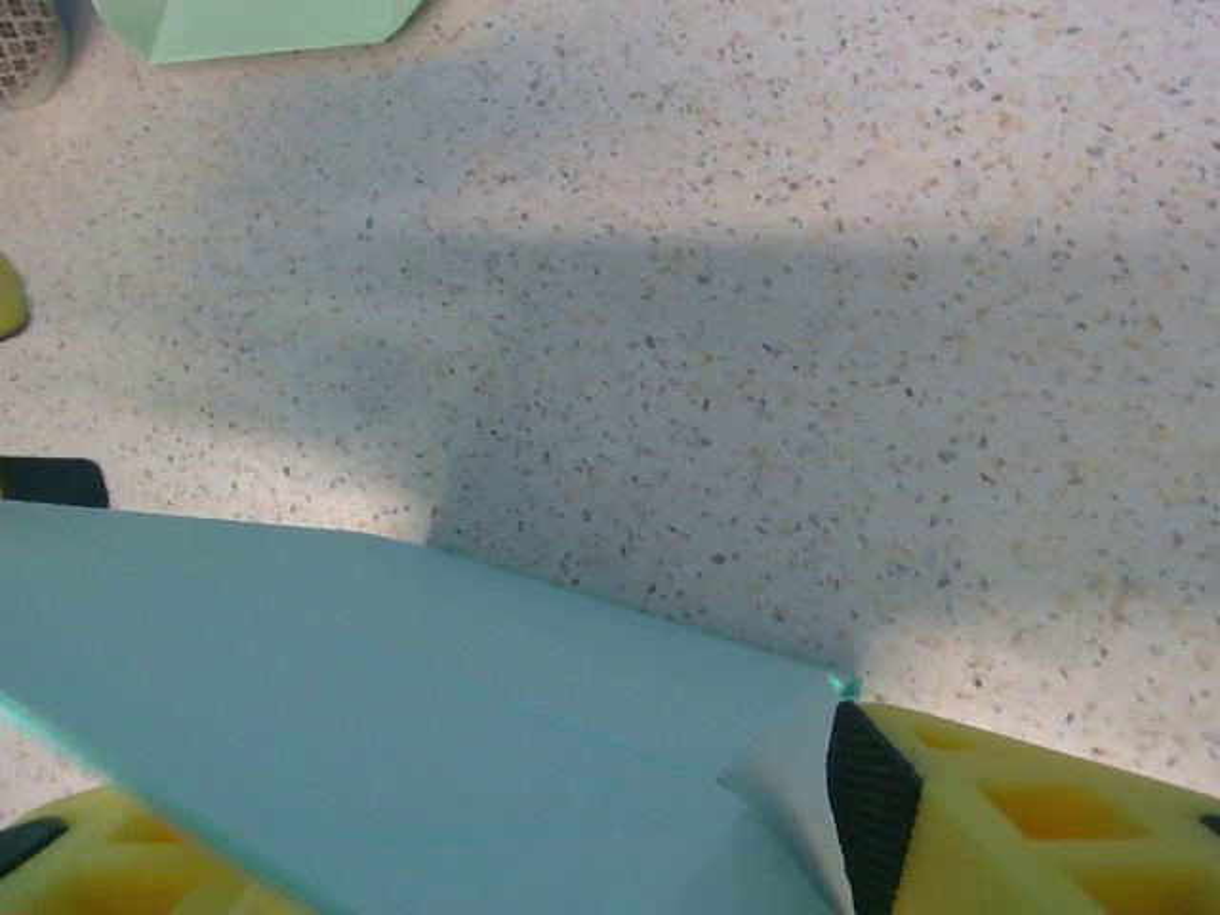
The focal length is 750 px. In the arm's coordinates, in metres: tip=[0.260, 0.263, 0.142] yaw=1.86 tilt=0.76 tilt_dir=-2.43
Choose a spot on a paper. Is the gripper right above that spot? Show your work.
Paper: at (332, 753)
Going straight down, the gripper lands at: (760, 690)
Gap right in the picture ≈ -0.021 m
Gap up in the picture ≈ 0.001 m
Picture right, in the arm's axes = (cos(yaw), sin(yaw)) = (cos(1.86), sin(1.86)) = (-0.285, 0.958)
Picture up, in the arm's axes = (-sin(yaw), cos(yaw)) = (-0.958, -0.285)
Move = gap right × picture right + gap up × picture up = -0.021 × (-0.285, 0.958) + 0.001 × (-0.958, -0.285) = (0.005, -0.020) m
Target = tip + move = (0.260, 0.263) + (0.005, -0.020) = (0.265, 0.243) m
Distance to move = √(0.005² + (-0.020)²) = 0.021 m
Lined up (within 0.02 m)? 0.021 ≥ 0.02, so no
